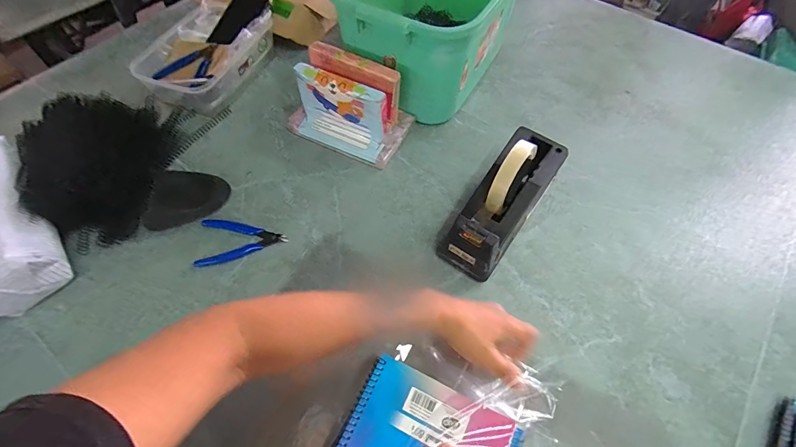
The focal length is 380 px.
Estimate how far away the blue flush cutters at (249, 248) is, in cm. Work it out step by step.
Endpoints: (193, 265), (288, 240)
True size: about 14.0 cm
Size in pixels = sqrt((288 - 193)^2 + (265 - 240)^2) = 98 px
Distance = focal length * true size / size in pixels = 380 * 14.0 / 98 = 54.3 cm
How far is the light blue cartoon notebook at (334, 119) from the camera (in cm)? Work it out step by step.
Endpoints: (295, 65), (374, 163)
True size: about 19.6 cm
Size in pixels = sqrt((374 - 295)^2 + (163 - 65)^2) = 126 px
Distance = focal length * true size / size in pixels = 380 * 19.6 / 126 = 59.1 cm
